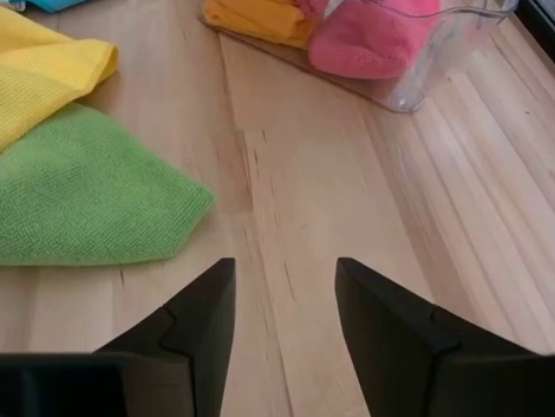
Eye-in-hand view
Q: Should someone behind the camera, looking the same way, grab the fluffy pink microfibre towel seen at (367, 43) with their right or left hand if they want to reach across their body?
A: Left.
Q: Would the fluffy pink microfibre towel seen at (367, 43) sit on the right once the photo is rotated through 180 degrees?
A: No.
